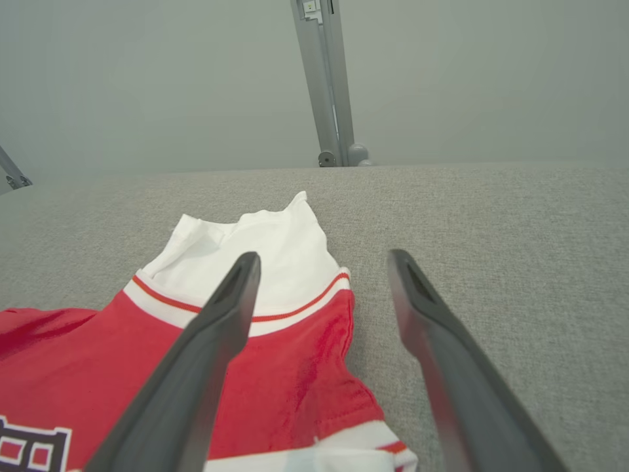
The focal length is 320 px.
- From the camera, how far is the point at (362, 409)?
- Roughly 0.12 m.
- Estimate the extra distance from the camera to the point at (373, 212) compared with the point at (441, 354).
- Close to 0.18 m.
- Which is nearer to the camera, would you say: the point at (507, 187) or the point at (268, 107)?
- The point at (507, 187) is closer.
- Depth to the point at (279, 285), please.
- Looks like 0.20 m.
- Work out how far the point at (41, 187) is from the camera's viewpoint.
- The camera is 0.48 m from the point at (41, 187).
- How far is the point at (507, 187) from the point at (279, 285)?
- I'd say 0.20 m.
